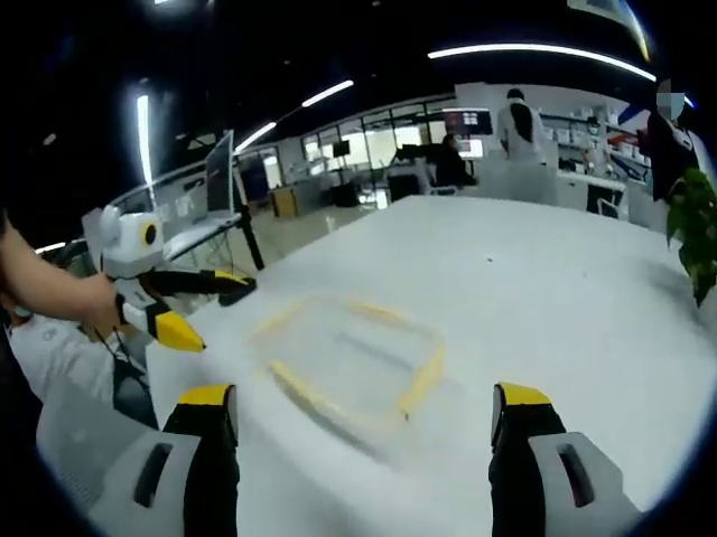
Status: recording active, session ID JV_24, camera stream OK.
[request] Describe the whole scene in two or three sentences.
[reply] Two gripper fingers with yellow tips frame the bottom of a fisheye view of a large white table, where a pale rectangular item with yellow edges appears blurred. On the left, someone's arm is beside another white and black gripper with yellow parts. Several people, desks and screens fill the room beyond, under a dark ceiling with bright strip lights, and green leaves show at the right edge.
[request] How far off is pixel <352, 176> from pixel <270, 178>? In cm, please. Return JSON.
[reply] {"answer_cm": 205.1}
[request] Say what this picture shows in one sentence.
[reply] A wide-angle gripper camera looks over a white table with a blurry, yellow-edged rectangular item on it, while people work in an office-like room behind.
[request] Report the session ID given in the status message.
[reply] JV_24
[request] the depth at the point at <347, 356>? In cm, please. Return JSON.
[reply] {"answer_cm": 28.6}
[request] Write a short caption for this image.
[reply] Yellow-tipped grippers at a white office table
